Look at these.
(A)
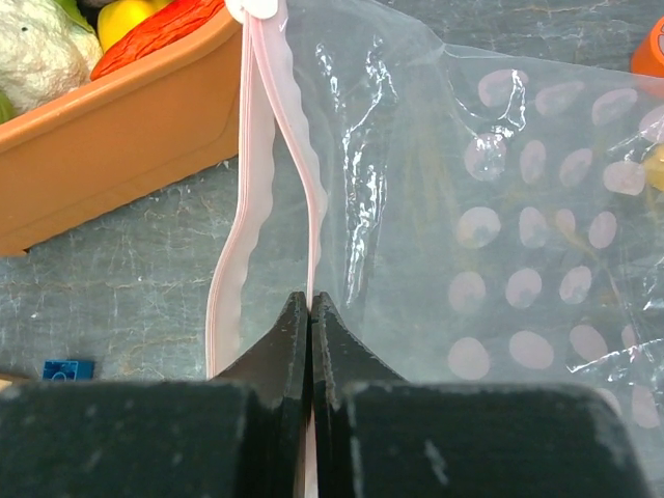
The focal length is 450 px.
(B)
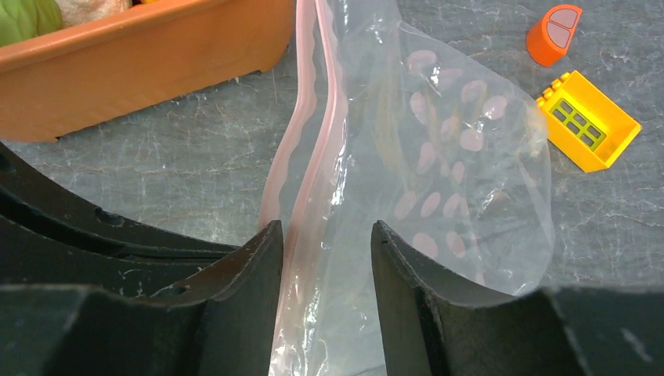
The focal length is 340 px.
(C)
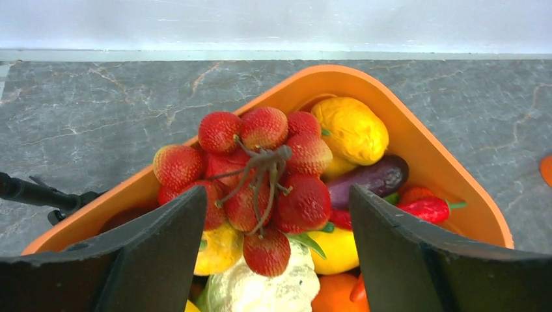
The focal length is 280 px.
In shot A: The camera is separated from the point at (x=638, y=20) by 0.40 meters.
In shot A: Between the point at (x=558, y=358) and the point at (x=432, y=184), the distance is 0.16 meters.
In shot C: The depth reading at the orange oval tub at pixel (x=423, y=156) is 0.29 meters.
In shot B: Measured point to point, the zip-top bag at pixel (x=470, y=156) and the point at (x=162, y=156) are 0.34 meters apart.
